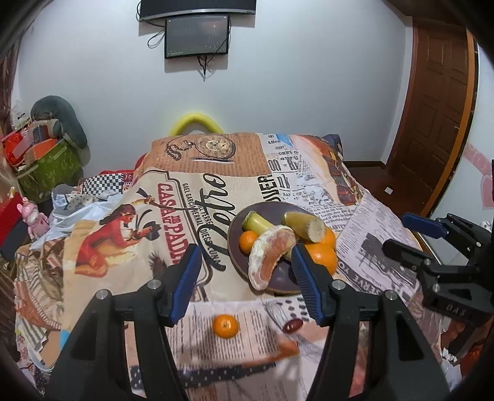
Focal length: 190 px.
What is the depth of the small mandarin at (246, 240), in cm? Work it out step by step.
Physical size ≈ 3.6 cm
Edge pixels: (241, 251), (251, 231)
Size in pixels = sqrt((251 - 241)^2 + (251 - 231)^2) = 22 px
Depth = focal length * physical size / size in pixels = 190 * 3.6 / 22 = 31.1 cm
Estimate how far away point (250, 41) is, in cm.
92.6
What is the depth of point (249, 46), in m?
0.949
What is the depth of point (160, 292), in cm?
7.0
